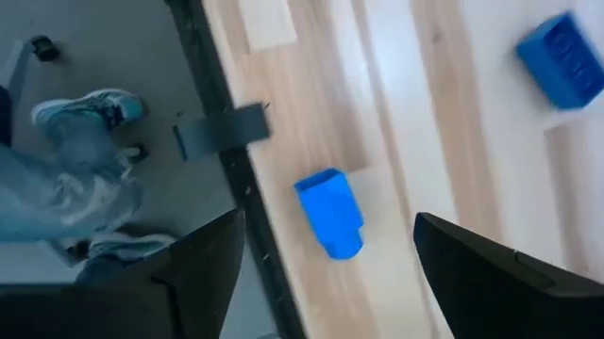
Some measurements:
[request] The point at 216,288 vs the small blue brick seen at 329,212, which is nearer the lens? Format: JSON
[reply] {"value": "point at 216,288"}
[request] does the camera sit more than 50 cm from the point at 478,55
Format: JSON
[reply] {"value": false}
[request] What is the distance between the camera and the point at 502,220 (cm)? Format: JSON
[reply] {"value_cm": 24.9}
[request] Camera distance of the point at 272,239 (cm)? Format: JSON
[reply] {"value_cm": 22.3}
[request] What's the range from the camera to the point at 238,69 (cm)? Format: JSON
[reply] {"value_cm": 20.6}
